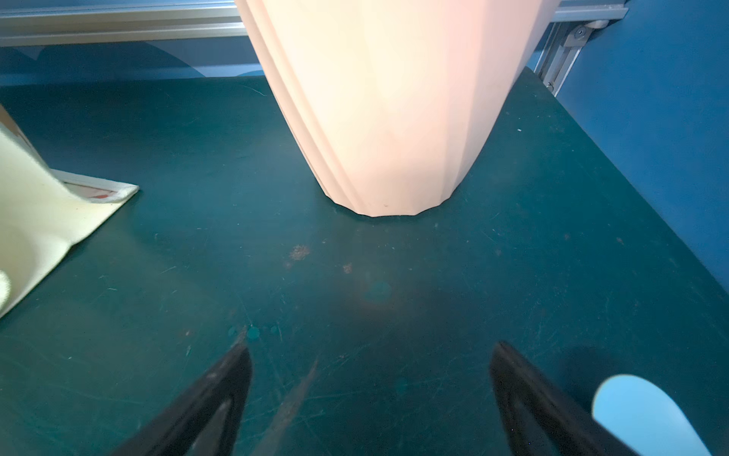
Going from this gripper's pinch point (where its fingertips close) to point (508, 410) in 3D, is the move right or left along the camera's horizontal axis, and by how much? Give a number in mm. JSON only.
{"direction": "right", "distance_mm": 47}

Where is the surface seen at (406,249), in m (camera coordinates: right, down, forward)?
(0.034, 0.025, 0.205)

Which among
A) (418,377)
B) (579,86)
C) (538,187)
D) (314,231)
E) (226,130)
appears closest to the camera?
(418,377)

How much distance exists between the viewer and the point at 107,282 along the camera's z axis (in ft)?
0.628

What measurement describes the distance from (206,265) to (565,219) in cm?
30.1

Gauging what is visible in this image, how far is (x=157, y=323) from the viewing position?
0.173 meters

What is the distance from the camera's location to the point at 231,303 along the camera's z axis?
18.0cm

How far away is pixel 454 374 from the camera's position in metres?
0.152

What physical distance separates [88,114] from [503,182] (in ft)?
1.706

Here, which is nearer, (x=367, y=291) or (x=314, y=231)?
(x=367, y=291)

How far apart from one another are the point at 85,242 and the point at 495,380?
0.309 m

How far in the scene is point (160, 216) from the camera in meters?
0.230

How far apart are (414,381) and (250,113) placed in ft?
1.095

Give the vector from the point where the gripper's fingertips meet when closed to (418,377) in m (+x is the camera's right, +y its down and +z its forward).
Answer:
(0.031, 0.039, 0.056)

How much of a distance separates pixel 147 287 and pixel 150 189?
108 millimetres

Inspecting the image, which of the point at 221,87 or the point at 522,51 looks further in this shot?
the point at 221,87

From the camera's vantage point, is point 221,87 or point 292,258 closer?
point 292,258

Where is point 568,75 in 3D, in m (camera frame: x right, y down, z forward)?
(0.305, -0.194, 0.379)

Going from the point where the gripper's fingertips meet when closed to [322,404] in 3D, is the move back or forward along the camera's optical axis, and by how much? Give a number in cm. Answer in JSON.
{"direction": "forward", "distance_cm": 4.9}

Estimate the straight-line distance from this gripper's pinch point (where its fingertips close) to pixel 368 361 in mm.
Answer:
70

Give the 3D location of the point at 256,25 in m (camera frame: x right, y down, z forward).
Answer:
(-0.052, -0.084, 0.121)

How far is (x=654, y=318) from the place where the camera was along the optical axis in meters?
0.169

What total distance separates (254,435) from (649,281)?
0.277 metres

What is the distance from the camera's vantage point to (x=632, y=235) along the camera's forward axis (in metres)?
0.209

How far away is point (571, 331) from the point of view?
0.165m

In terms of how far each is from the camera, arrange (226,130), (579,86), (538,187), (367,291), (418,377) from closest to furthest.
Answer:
(418,377) → (367,291) → (538,187) → (226,130) → (579,86)

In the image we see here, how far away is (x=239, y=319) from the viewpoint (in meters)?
0.174
